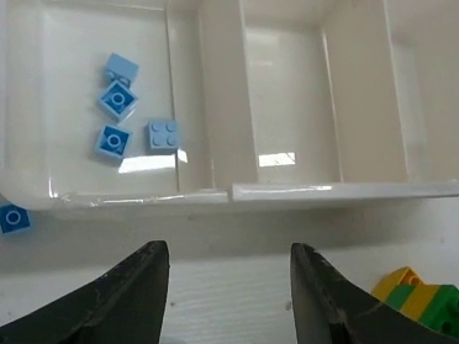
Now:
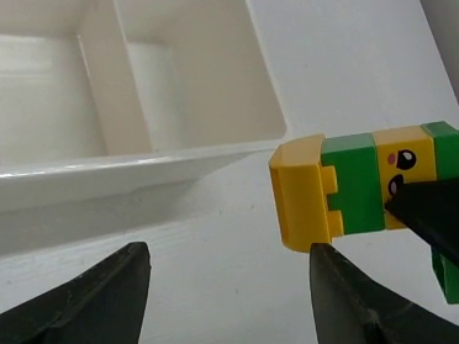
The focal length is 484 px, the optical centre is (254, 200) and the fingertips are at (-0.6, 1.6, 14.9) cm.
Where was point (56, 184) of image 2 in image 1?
[306, 201]
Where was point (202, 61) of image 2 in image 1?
[455, 70]
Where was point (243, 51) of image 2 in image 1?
out of view
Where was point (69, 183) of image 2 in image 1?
[319, 201]
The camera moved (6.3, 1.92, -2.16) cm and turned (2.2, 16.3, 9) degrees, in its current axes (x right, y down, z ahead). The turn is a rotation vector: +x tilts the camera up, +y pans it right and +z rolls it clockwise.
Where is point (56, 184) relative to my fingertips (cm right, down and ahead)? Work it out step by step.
Match in image 1: (306, 201)
Lens distortion: small
Without the rotation = (306, 201) rotated by (-2.2, -16.3, -9) degrees = (169, 222)
Parallax in x = 169 - 56 = 113 px
Pixels from centre = 169 - 254 = -85 px
Depth = (focal length * move right - pixels from centre * move ahead) / parallax = (484 * 6.3 - (-85) * (-2.16)) / 113 = (3049.2 - 183.6) / 113 = 2865.6 / 113 = 25.4 cm
Right of the camera = (x - centre x) * depth / focal length = (56 - 254) * 25.4 / 484 = -10.4 cm
Down from the camera = (y - centre y) * depth / focal length = (184 - 200) * 25.4 / 484 = -0.8 cm
Offset = (right, down, depth) - fingertips = (-10.4, -0.8, 25.4) - (-0.6, 1.6, 14.9) = (-9.8, -2.4, 10.5) cm
Between the fingers? no
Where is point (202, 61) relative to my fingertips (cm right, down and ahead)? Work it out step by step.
Match in image 1: (455, 70)
Lens distortion: small
Without the rotation = (455, 70) rotated by (-2.2, -16.3, -9) degrees = (287, 80)
Parallax in x = 287 - 202 = 85 px
Pixels from centre = 287 - 254 = 33 px
Depth = (focal length * move right - pixels from centre * move ahead) / parallax = (484 * 6.3 - 33 * (-2.16)) / 85 = (3049.2 - (-71.28)) / 85 = 3120.48 / 85 = 36.7 cm
Right of the camera = (x - centre x) * depth / focal length = (202 - 254) * 36.7 / 484 = -3.9 cm
Down from the camera = (y - centre y) * depth / focal length = (61 - 200) * 36.7 / 484 = -10.5 cm
Offset = (right, down, depth) - fingertips = (-3.9, -10.5, 36.7) - (-0.6, 1.6, 14.9) = (-3.3, -12.1, 21.8) cm
Between the fingers? no
